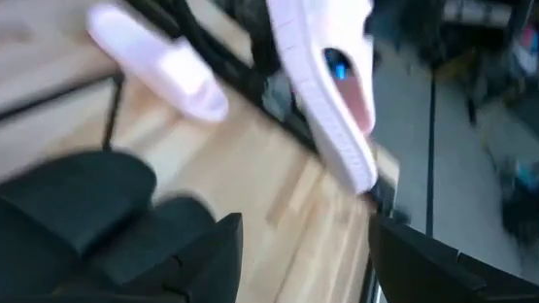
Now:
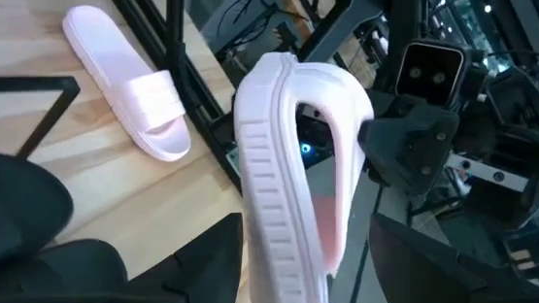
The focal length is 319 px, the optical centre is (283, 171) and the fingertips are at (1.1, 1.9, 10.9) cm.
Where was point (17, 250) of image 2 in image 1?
[132, 210]
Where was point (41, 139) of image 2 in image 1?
[111, 132]
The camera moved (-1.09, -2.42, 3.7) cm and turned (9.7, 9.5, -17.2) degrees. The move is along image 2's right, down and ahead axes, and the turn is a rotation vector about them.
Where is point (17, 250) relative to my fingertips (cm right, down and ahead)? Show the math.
Same point in image 1: (132, 210)
Lens distortion: small
Without the rotation = (132, 210) rotated by (-9.7, -9.5, 17.2) degrees = (42, 211)
Shift in y = 211 - 250 = -39 px
Pixels from centre = 211 - 171 = 40 px
Depth = (focal length * move down - pixels from centre * move ahead) / shift = (319 * (-2.42) - 40 * 3.7) / (-39) = (-771.98 - 148) / (-39) = -919.98 / (-39) = 23.6 cm
Right of the camera ~ -19.9 cm
Down from the camera ~ 5.9 cm
From the fingertips = (right, down, depth) - fingertips = (-19.9, 5.9, 23.6) - (1.1, 1.9, 10.9) = (-21.0, 4.0, 12.7) cm
Is that point where the fingertips would close? no
